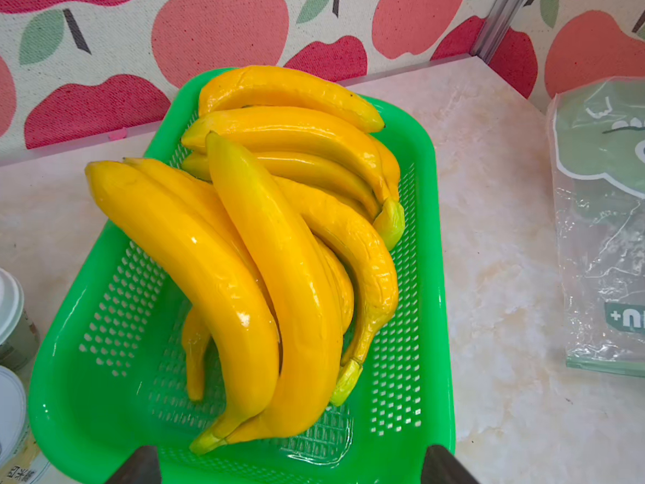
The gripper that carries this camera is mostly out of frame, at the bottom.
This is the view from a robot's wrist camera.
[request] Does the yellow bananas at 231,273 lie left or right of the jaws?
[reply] left
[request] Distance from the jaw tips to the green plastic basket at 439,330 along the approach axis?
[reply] around 157 mm
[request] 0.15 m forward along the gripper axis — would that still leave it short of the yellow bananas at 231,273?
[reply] no
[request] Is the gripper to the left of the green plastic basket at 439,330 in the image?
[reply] yes
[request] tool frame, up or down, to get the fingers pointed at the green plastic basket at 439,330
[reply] down
